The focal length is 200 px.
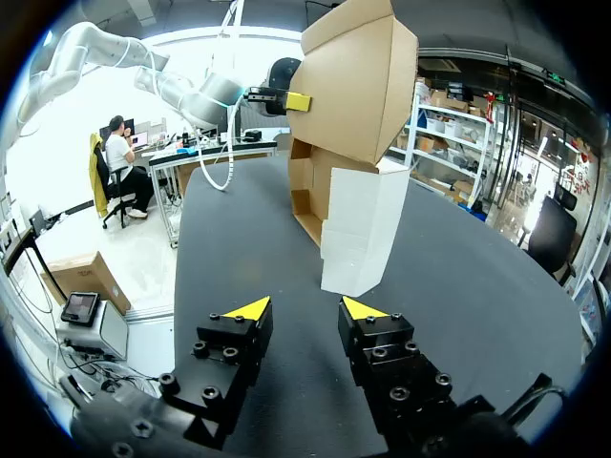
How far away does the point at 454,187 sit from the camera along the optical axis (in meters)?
2.12

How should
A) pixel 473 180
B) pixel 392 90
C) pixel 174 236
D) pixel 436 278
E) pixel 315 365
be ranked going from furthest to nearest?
pixel 473 180
pixel 174 236
pixel 436 278
pixel 315 365
pixel 392 90

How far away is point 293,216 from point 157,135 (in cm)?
312.6

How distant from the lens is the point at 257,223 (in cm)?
32.7

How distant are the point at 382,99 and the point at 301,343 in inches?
8.18

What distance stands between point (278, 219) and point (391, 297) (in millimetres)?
220

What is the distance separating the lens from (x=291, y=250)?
27.3 centimetres

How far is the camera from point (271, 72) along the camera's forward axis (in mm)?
261

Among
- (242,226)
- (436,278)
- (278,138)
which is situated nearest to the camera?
(436,278)

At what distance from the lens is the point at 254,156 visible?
55.79 inches

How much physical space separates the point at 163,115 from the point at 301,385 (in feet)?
11.39

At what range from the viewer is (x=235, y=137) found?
49.64 inches

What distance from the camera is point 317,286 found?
21.7 cm

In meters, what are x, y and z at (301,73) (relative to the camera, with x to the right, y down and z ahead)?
(-0.010, -0.229, 0.233)

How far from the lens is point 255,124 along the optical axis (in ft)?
8.83

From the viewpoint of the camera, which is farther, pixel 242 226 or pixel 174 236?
pixel 174 236

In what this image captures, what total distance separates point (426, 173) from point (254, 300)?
10.616 feet

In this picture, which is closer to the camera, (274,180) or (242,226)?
(242,226)

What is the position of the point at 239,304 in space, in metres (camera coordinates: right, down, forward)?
(-0.069, 0.076, 0.185)

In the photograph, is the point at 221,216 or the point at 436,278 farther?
the point at 221,216

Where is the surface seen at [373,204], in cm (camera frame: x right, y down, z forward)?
(5.1, -1.9, 14.9)

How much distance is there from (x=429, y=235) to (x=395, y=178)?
0.25 meters

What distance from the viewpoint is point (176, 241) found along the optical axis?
1.38 m
